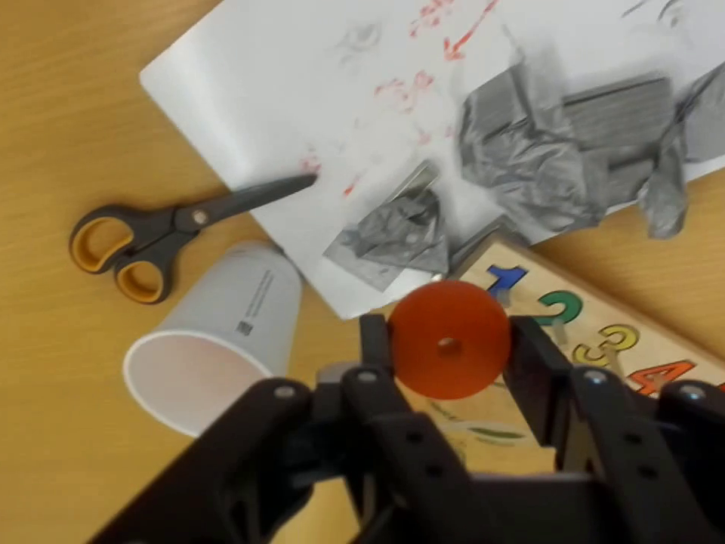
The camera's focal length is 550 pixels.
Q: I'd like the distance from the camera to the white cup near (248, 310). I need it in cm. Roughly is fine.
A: ~30 centimetres
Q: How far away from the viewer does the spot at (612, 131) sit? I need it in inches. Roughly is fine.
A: ~11 inches
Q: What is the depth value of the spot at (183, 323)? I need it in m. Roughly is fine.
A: ~0.28 metres
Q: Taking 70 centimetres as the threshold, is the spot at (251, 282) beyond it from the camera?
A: no
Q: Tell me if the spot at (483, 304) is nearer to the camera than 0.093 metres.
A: no
